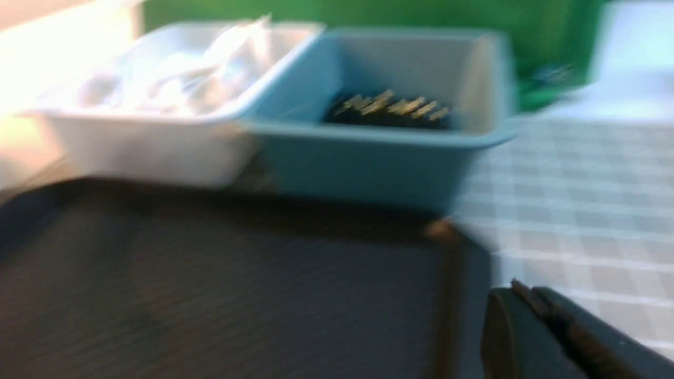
Q1. Would the black tray at <211, 295> be more than 0.15 m from the camera in this shot? Write 1 for yes and 0 for no.
A1. 1

Q2. Would the spot at <422, 71> be more than 0.5 m from the camera in this shot? Write 1 for yes and 0 for no.
A2. 1

Q3. Would the spot at <400, 53> be more than 0.5 m from the camera in this shot? Write 1 for yes and 0 for no.
A3. 1

Q4. Would the spot at <323, 203> be more than 0.22 m from the camera in this shot? Write 1 for yes and 0 for no.
A4. 1

Q5. Would the spot at <427, 201> be more than 1 m from the camera in this shot? Write 1 for yes and 0 for no.
A5. 0

Q6. Would the spot at <124, 126> be more than 0.7 m from the camera in this shot? Write 1 for yes and 0 for no.
A6. 0

